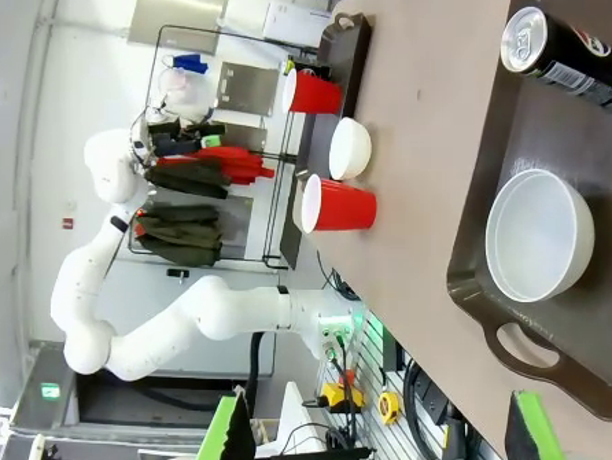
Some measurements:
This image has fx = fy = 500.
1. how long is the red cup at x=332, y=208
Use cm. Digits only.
12.7
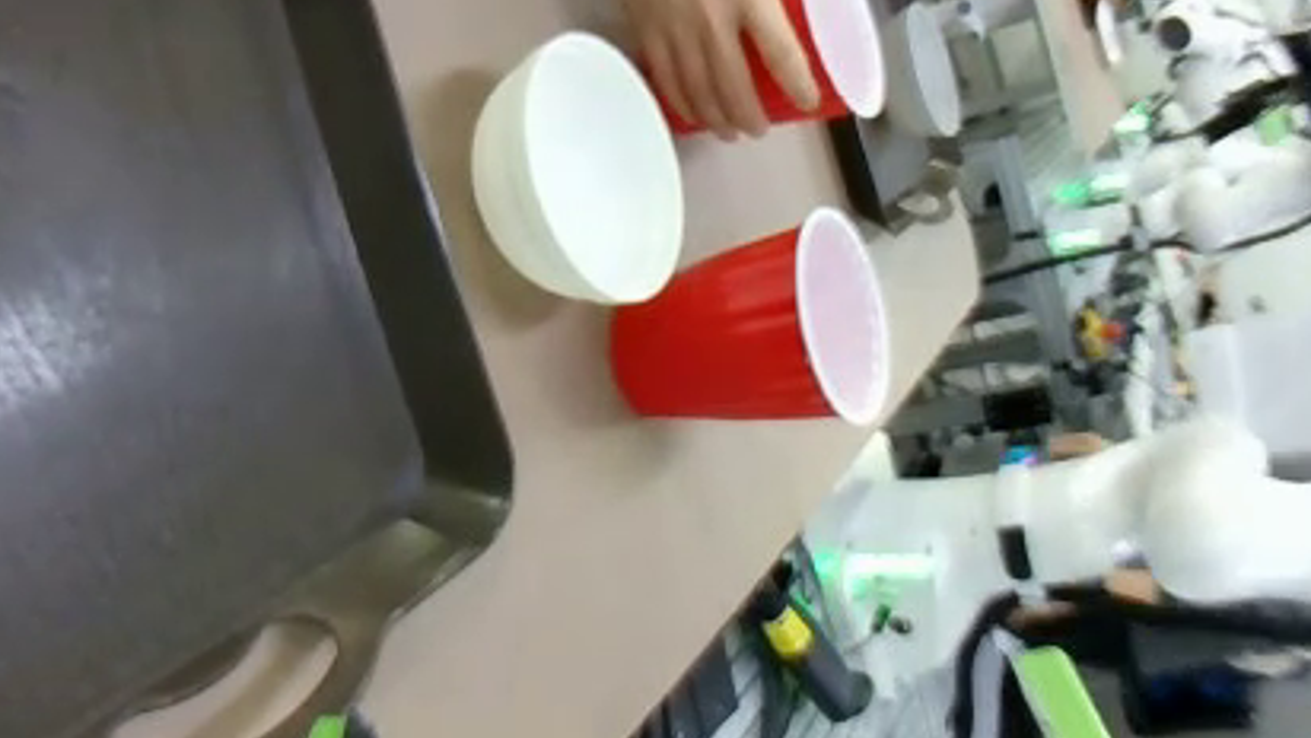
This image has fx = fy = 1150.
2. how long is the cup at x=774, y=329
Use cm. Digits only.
13.1
